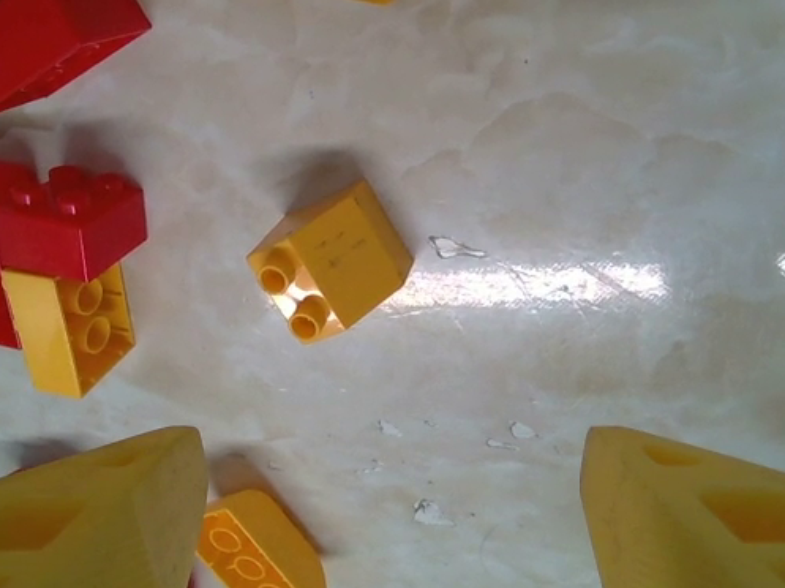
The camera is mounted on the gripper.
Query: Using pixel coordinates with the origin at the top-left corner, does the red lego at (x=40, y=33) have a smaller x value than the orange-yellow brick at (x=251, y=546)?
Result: yes
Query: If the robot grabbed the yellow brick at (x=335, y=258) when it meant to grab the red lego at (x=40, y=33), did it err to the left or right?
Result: right
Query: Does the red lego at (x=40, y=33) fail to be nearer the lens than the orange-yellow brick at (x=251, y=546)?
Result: no
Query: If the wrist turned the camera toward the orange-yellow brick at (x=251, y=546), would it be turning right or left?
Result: left
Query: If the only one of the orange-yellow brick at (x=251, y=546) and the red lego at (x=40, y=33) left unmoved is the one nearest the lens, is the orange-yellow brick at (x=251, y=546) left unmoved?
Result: no
